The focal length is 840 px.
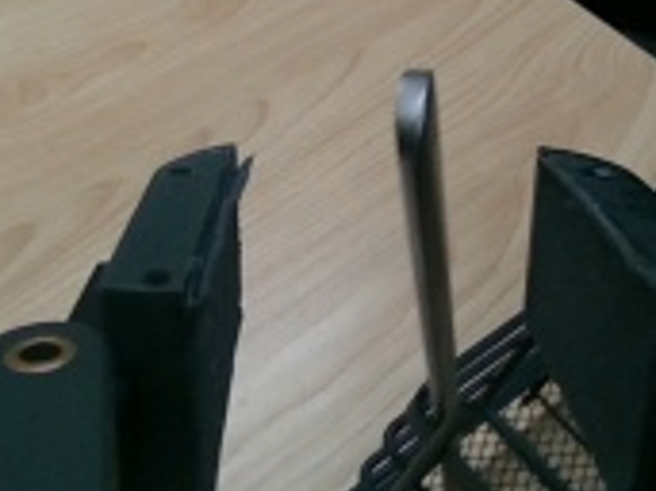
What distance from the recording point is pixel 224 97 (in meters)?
0.36

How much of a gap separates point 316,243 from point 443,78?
12.6 cm

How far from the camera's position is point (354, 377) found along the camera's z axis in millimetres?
295

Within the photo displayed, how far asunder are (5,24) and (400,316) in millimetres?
213

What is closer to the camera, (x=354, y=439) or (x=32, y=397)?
(x=32, y=397)

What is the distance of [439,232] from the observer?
0.11m

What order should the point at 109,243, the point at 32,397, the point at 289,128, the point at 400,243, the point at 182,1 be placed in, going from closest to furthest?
1. the point at 32,397
2. the point at 109,243
3. the point at 400,243
4. the point at 289,128
5. the point at 182,1

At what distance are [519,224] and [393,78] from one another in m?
0.09

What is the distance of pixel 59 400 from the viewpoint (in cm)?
6.2

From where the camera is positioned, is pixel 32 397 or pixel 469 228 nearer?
pixel 32 397

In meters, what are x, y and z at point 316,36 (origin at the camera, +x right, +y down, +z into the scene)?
(-0.006, -0.102, 0.399)

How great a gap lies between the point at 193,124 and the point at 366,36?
110mm

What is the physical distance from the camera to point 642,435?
77 millimetres

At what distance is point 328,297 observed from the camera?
0.31m

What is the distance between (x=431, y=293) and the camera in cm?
12.0

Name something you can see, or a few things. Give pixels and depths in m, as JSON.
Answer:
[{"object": "upright silver metal utensil handle", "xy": [423, 228], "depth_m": 0.108}]

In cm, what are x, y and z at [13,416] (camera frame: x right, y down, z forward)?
(-2.3, 1.2, 6.1)

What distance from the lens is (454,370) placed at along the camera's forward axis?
0.463 ft
